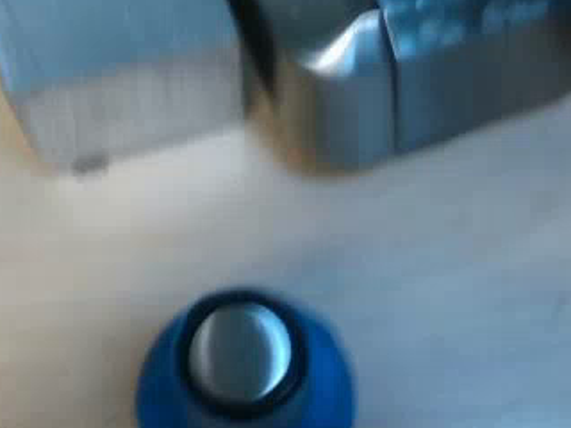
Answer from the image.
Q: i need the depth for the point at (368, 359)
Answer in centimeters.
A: The depth is 26.3 cm.
